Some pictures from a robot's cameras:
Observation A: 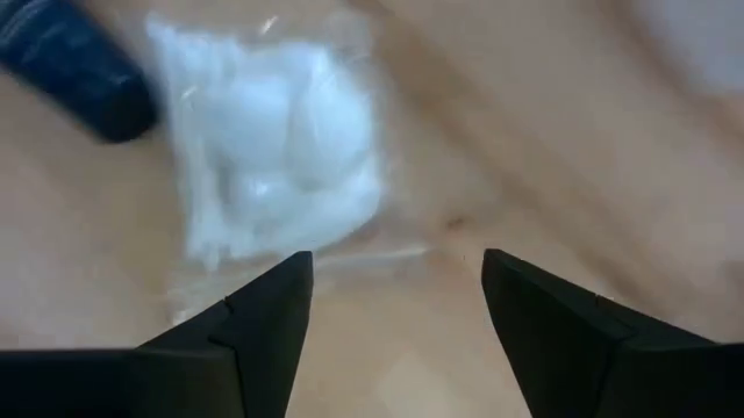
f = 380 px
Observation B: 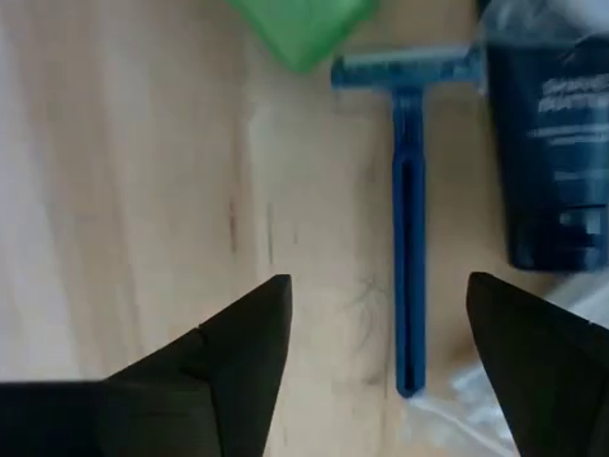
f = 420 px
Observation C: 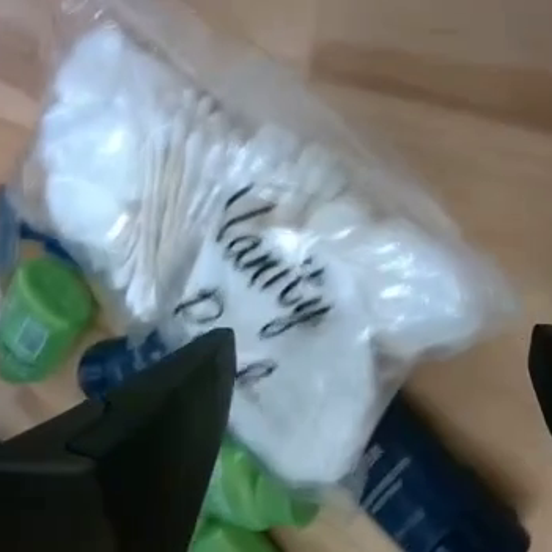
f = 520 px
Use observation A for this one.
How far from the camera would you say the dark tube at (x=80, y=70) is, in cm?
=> 13 centimeters
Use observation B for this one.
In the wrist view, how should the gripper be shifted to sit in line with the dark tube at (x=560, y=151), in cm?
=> Right: 5 centimeters; up: 4 centimeters
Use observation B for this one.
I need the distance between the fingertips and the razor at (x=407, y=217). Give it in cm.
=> 3 centimeters
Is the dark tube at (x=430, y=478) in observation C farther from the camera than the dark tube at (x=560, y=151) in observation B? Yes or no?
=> Yes
